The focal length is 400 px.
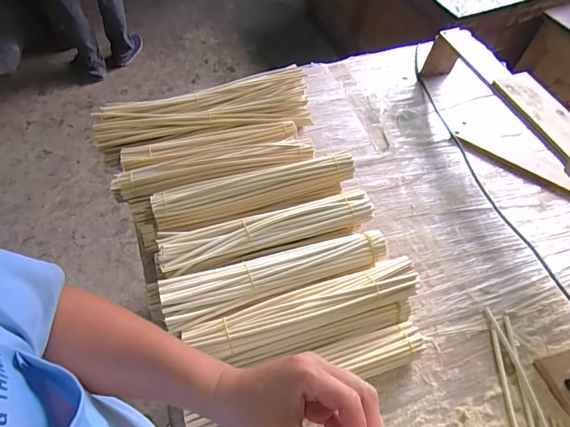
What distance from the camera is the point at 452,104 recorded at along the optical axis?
104.4 cm

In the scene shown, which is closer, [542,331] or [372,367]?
[372,367]

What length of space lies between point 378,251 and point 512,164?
0.457 metres

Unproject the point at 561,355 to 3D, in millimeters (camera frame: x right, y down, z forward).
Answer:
(444, 231, 713)

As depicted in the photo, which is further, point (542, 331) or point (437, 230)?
point (437, 230)

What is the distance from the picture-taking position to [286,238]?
0.717 meters

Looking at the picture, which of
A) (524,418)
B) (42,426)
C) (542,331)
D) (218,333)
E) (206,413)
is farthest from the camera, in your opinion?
(542,331)

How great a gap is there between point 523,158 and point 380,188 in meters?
0.339

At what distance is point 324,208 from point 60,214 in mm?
1629

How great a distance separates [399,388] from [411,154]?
19.86 inches

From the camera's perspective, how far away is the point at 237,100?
3.174 feet

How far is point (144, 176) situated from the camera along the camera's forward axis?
0.781 m

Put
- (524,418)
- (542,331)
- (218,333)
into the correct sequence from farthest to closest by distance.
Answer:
(542,331) → (524,418) → (218,333)

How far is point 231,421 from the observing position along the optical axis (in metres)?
0.323

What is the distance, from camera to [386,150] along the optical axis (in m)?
0.951

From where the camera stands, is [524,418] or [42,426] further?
[524,418]

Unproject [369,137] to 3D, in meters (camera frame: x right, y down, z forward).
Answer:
(0.193, -0.180, 0.972)

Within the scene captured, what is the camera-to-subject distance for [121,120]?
0.905m

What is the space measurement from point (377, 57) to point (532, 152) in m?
0.446

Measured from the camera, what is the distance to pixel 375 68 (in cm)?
110.3

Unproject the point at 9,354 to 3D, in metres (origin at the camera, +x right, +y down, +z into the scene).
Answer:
(-0.193, 0.099, 0.261)

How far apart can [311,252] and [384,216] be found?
23.9 centimetres

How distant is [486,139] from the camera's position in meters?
0.987
